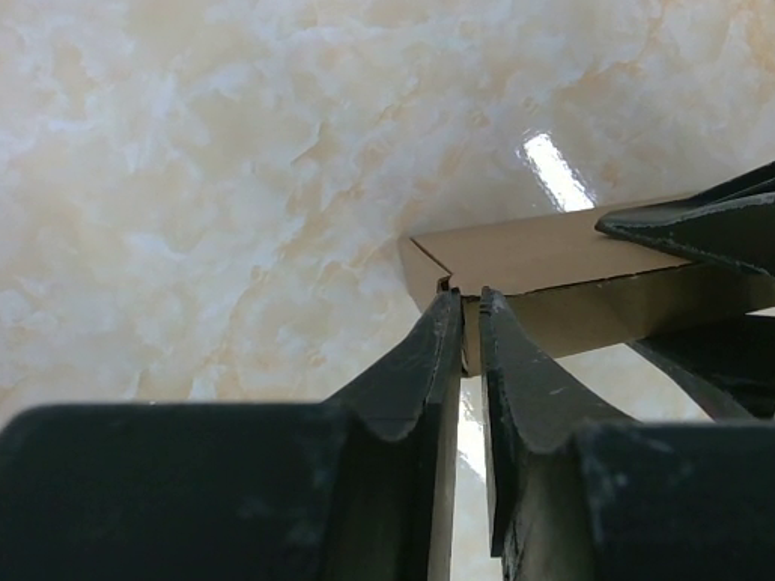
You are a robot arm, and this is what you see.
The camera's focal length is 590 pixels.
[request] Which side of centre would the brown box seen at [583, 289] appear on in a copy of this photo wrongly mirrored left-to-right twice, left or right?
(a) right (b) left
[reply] a
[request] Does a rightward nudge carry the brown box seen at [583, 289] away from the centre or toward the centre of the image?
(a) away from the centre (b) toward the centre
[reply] a
